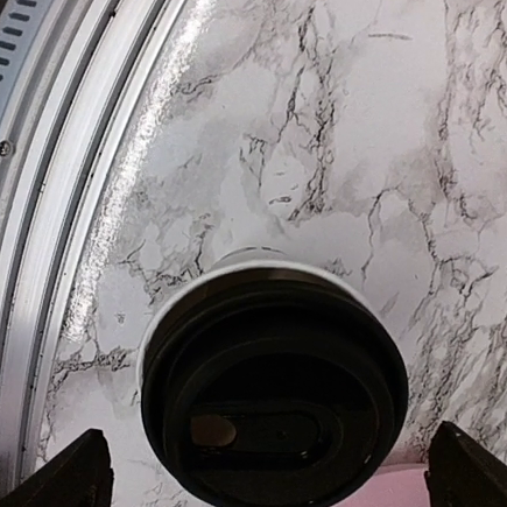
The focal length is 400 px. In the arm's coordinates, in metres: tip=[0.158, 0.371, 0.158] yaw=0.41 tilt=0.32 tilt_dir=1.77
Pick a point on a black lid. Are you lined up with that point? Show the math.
Black lid: pixel (274, 392)
Spot straight below the gripper: (267, 427)
Error right in the image ≈ 0.002 m
Error up in the image ≈ 0.014 m
Image right, in the arm's axes = (cos(yaw), sin(yaw)) = (cos(0.41), sin(0.41)) = (0.917, 0.399)
Image up, in the arm's axes = (-sin(yaw), cos(yaw)) = (-0.399, 0.917)
Move = error right × image right + error up × image up = 0.002 × (0.917, 0.399) + 0.014 × (-0.399, 0.917) = (-0.004, 0.014) m
Goal = tip + move = (0.158, 0.371) + (-0.004, 0.014) = (0.154, 0.385) m
Distance to move = √((-0.004)² + 0.014²) = 0.015 m
Lined up (within 0.02 m)? 0.015 < 0.02, so yes
